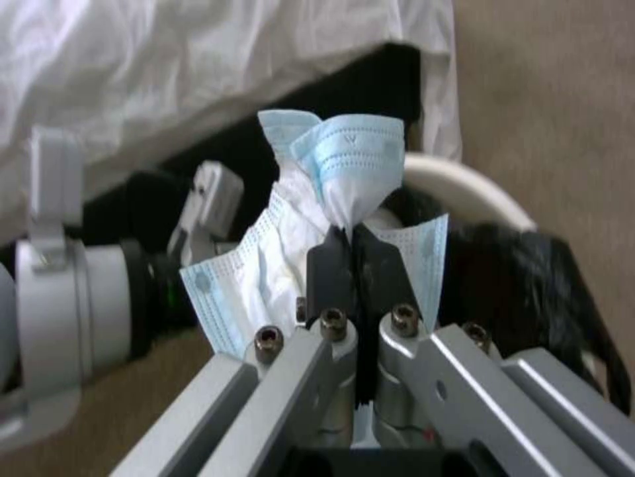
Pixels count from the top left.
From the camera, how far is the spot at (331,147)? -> Somewhere near 5.5 in.
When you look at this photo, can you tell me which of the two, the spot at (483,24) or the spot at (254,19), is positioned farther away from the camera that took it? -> That's the spot at (483,24).
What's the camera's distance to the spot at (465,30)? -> Looks like 48.1 in.
